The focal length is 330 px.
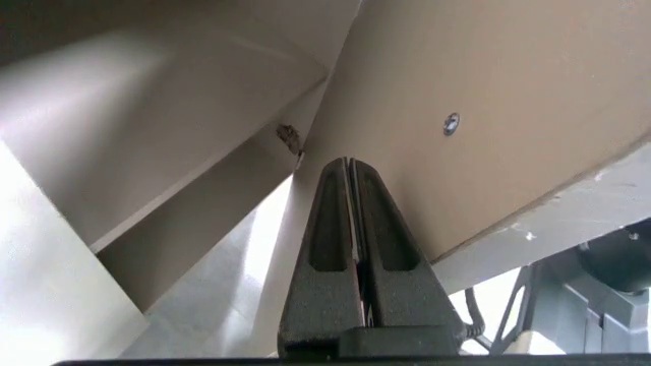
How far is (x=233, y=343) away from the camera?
63.0cm

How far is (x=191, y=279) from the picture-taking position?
659 mm

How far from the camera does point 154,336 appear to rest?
590 millimetres
